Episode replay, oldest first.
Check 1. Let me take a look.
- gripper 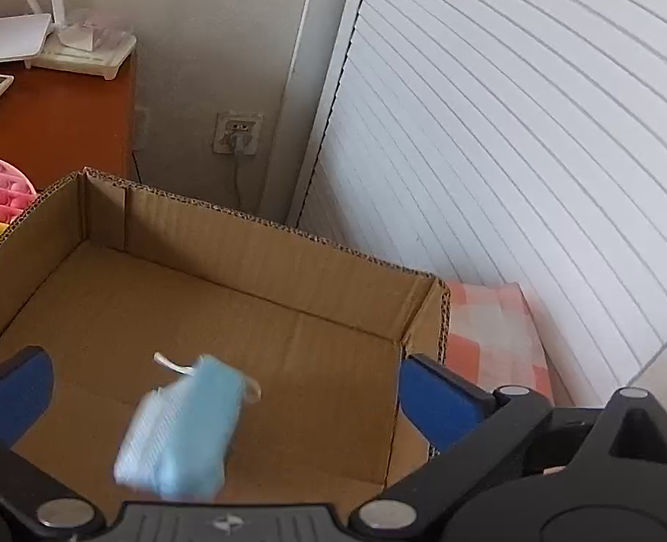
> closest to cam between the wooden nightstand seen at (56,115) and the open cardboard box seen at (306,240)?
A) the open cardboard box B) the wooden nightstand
A)
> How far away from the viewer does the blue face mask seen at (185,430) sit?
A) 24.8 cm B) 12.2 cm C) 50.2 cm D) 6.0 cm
A)
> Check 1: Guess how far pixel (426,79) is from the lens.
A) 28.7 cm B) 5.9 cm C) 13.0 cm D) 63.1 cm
D)
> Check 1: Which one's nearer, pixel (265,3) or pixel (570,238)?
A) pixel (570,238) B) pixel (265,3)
A)
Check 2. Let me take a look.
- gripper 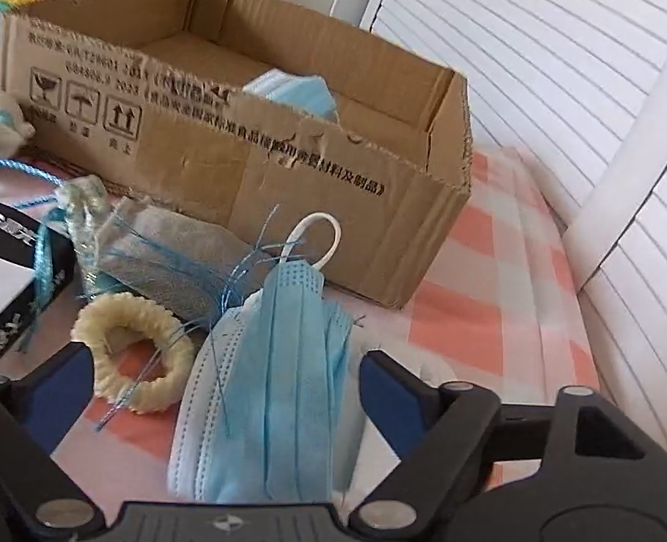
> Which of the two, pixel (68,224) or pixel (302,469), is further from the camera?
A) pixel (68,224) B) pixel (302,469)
A)
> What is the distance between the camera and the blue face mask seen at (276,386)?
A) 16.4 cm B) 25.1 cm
A)
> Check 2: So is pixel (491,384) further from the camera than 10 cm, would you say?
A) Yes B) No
A)
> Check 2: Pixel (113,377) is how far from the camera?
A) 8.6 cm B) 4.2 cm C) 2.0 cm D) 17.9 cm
D)
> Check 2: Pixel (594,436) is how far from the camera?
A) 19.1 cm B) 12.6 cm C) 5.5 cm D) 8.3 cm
D)
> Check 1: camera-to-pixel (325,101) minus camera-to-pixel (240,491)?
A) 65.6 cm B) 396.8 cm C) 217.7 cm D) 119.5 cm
A)
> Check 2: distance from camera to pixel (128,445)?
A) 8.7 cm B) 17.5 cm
B)
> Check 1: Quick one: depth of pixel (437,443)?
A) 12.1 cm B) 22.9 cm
A)
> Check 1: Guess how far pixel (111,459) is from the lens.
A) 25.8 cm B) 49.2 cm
A)
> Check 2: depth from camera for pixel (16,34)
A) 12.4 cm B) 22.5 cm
B)
